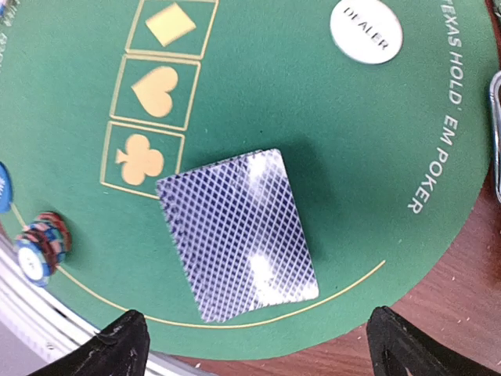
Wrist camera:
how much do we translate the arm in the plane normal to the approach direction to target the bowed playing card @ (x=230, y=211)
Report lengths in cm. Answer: The gripper is lined up with the bowed playing card @ (x=230, y=211) once it moves 1.3 cm to the left and 2.3 cm up.
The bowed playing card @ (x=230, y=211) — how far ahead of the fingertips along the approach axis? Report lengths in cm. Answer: For the fingertips to be even with the bowed playing card @ (x=230, y=211), the arm must advance 5.4 cm.
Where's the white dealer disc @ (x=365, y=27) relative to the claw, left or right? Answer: To line up with the white dealer disc @ (x=365, y=27), the gripper must shift right.
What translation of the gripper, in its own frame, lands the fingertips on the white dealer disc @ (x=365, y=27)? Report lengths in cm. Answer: The TCP reaches the white dealer disc @ (x=365, y=27) after a tool-frame translation of 6.7 cm to the right, 12.3 cm up and 9.9 cm forward.
